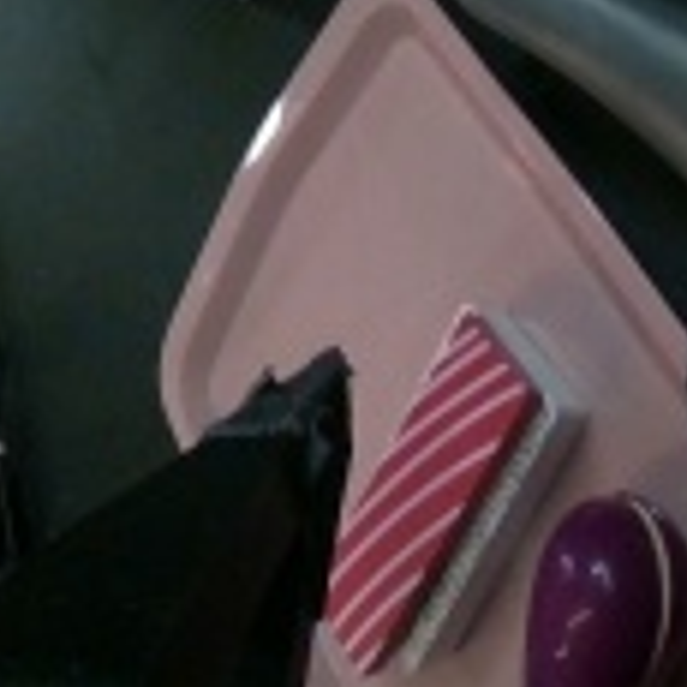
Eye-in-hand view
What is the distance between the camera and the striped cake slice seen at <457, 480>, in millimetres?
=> Depth: 245 millimetres.
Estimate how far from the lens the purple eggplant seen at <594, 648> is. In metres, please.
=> About 0.218 metres.
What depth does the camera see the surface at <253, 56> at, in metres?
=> 0.366 metres or so.
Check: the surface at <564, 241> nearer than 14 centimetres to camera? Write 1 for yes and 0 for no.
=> 0
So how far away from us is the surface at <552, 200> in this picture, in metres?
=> 0.263 metres.
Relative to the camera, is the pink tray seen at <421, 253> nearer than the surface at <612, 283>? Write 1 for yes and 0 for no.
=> 0
